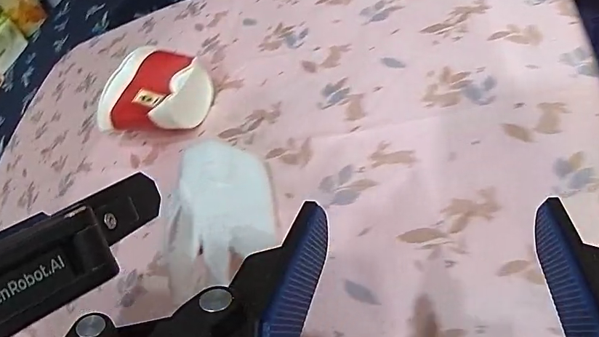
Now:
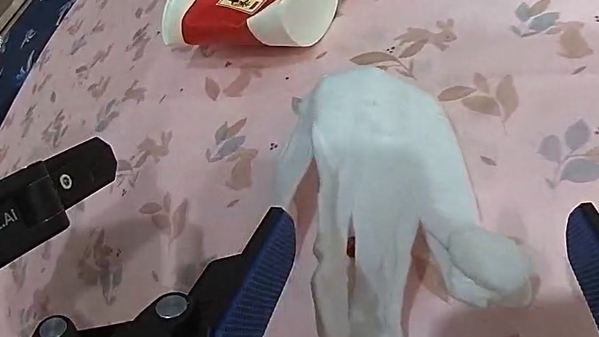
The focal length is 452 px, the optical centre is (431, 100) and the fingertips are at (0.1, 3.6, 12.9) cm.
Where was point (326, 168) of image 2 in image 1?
[186, 203]
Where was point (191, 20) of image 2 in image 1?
[116, 113]
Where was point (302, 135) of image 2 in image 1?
[177, 187]
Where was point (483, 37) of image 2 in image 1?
[298, 112]
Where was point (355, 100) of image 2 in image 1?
[201, 161]
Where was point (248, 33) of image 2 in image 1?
[151, 121]
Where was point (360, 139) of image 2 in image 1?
[203, 186]
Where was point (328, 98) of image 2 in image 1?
[188, 161]
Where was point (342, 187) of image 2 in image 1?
[194, 214]
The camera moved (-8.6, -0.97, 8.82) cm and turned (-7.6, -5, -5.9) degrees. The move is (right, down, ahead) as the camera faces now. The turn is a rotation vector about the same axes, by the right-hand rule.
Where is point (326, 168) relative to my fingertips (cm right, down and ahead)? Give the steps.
Same point in image 1: (186, 203)
Lens distortion: too large to triangulate
Depth ~ 15.4 cm
Right of the camera = (x - centre x) * depth / focal length = (326 - 431) * 15.4 / 452 = -3.6 cm
Down from the camera = (y - centre y) * depth / focal length = (168 - 100) * 15.4 / 452 = 2.3 cm
From the fingertips = (right, down, depth) - fingertips = (-3.6, 2.3, 15.4) - (0.1, 3.6, 12.9) = (-3.7, -1.3, 2.5) cm
Between the fingers? no
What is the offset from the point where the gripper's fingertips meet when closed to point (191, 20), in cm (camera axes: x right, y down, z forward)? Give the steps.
Same point in image 1: (116, 113)
Lens distortion: too large to triangulate
Depth ~ 21.7 cm
Right of the camera ~ -13.0 cm
Down from the camera ~ -4.3 cm
From the fingertips = (right, down, depth) - fingertips = (-13.0, -4.3, 21.7) - (0.1, 3.6, 12.9) = (-13.1, -7.9, 8.8) cm
Between the fingers? no
